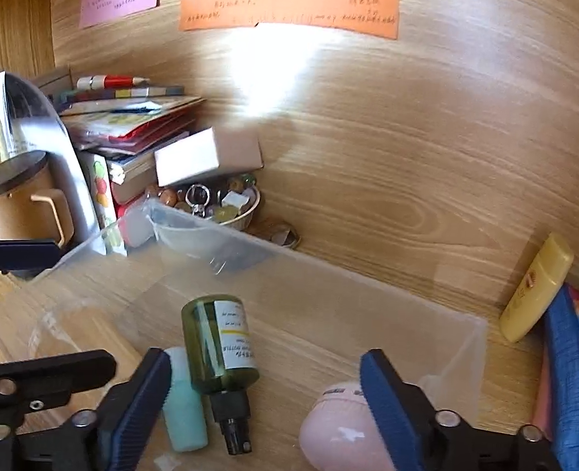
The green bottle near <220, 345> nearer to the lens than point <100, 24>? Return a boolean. true
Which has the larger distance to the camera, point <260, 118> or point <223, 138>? Point <260, 118> is the farther one.
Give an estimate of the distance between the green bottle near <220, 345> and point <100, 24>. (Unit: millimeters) 406 millimetres
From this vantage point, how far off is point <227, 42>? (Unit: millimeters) Depth: 258 millimetres.
